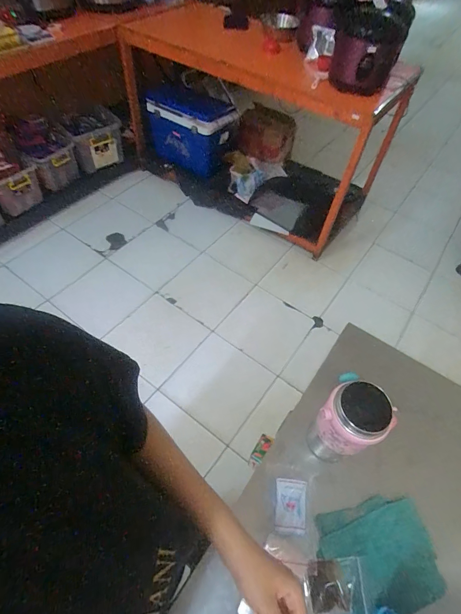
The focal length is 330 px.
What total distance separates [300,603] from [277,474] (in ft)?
0.74

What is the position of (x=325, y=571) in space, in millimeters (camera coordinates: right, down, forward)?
(153, 426, 538)

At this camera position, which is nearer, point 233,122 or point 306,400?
point 306,400

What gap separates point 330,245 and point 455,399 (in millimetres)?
1683

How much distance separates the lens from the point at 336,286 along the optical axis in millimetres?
2043

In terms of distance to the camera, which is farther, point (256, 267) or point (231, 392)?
point (256, 267)

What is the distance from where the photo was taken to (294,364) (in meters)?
1.81

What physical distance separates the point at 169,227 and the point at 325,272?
106.7 centimetres

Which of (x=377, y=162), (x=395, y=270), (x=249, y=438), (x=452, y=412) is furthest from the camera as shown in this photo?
(x=377, y=162)

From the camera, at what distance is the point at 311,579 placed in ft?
1.76

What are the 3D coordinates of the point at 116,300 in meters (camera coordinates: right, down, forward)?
(-0.685, -0.041, 2.005)

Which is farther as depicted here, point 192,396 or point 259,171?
point 259,171

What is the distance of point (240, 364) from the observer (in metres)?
1.72

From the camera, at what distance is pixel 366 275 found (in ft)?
7.03

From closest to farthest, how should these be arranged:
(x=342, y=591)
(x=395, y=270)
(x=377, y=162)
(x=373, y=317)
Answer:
(x=342, y=591)
(x=373, y=317)
(x=395, y=270)
(x=377, y=162)

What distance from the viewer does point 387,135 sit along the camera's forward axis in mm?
2323

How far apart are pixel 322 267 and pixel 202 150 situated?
3.748 feet

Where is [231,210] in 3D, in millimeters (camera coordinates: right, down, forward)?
(5, -678, 2347)

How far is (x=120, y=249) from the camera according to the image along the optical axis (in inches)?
84.19

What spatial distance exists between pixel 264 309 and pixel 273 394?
0.52 metres

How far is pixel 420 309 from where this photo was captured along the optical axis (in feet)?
6.78

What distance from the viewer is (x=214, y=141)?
2217 mm

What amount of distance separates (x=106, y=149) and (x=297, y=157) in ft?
4.51
